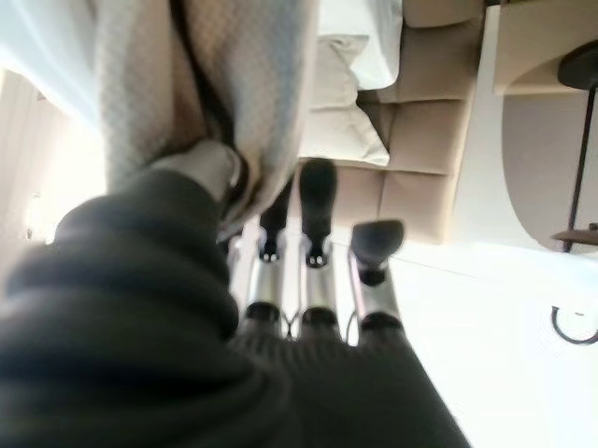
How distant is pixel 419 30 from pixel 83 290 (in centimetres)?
93.9

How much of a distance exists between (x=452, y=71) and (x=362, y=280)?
85.0 centimetres

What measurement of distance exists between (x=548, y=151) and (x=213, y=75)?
3.161 feet

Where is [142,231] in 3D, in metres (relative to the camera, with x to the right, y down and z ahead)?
(-0.024, 0.001, 0.051)

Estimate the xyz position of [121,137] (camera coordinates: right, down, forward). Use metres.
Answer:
(-0.042, -0.025, 0.077)

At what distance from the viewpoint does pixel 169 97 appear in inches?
3.12

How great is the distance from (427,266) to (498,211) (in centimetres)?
25.3

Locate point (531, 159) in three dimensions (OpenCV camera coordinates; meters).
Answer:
(0.687, -0.182, 0.718)

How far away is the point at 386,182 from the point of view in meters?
0.862

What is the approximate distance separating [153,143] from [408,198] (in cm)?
88.7

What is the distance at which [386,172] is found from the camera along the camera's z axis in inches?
33.61

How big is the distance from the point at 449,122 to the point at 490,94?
5.66 inches

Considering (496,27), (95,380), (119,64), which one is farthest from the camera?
(496,27)

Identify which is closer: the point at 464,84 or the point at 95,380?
the point at 95,380

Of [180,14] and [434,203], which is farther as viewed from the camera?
[434,203]

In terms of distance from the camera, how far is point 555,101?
2.200ft

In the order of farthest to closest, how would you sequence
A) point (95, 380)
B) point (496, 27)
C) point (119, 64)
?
point (496, 27) → point (119, 64) → point (95, 380)

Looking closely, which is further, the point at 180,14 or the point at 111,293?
the point at 180,14

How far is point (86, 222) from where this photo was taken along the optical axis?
1.92 inches

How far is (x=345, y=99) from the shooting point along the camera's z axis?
74.7 centimetres

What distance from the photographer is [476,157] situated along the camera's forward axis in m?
0.787

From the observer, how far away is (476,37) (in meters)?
0.670

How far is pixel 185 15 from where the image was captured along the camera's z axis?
0.076 meters
